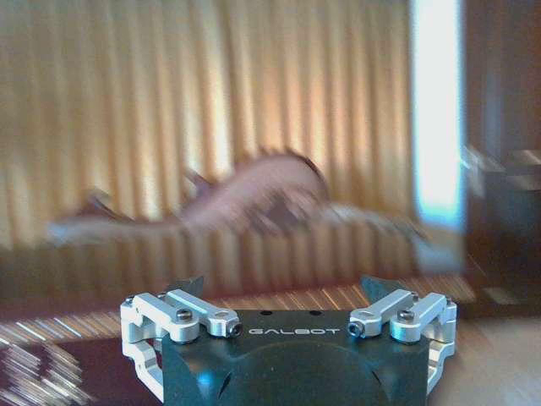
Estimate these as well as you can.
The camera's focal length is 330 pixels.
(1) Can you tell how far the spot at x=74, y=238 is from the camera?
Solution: Estimated at 1.82 m.
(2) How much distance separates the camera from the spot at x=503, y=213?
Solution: About 1.81 m.
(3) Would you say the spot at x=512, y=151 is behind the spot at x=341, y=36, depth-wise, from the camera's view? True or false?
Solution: false
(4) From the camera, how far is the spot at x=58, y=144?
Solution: 2.36 m.
